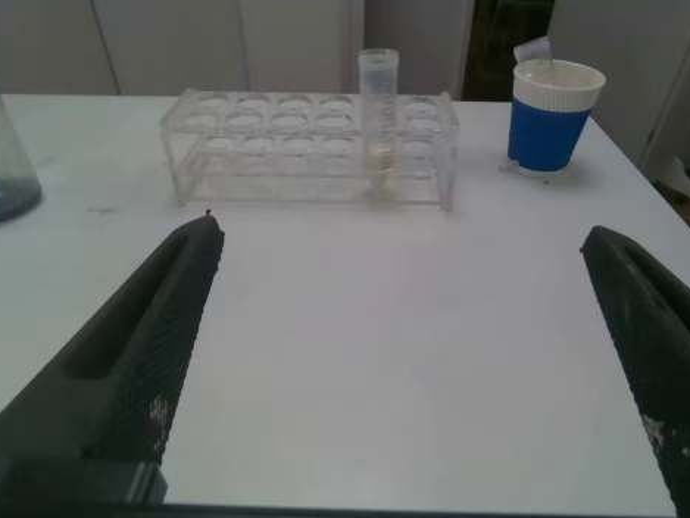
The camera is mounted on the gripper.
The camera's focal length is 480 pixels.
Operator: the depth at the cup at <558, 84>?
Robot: About 435 mm from the camera.
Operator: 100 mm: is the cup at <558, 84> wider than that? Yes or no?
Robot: no
